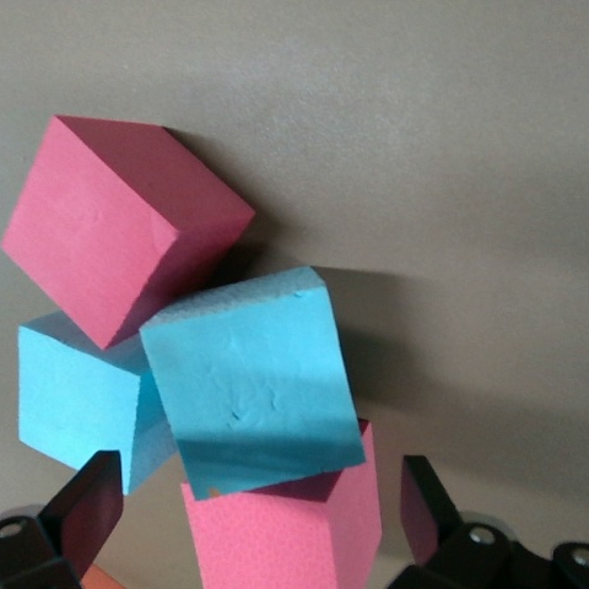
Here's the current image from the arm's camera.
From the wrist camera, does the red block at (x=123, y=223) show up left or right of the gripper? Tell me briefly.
The lateral correction needed for the red block at (x=123, y=223) is to the left.
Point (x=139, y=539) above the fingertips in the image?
No.
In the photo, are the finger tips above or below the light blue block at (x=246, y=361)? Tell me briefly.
In the photo, the finger tips are below the light blue block at (x=246, y=361).
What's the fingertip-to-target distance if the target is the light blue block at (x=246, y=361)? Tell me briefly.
The distance separating the light blue block at (x=246, y=361) from the fingertips is 4.6 cm.
